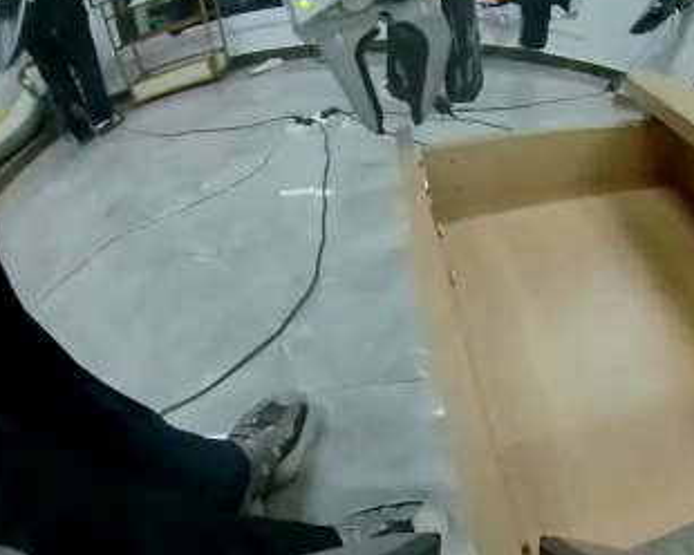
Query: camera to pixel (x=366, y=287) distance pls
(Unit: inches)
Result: 27.9 inches
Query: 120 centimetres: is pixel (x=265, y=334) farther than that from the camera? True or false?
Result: false
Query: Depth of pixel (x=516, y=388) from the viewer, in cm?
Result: 16.1 centimetres
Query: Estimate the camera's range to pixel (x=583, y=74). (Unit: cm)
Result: 210.0 centimetres
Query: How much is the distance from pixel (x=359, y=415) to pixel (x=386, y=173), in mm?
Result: 736 millimetres
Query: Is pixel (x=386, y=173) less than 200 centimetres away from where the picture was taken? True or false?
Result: true
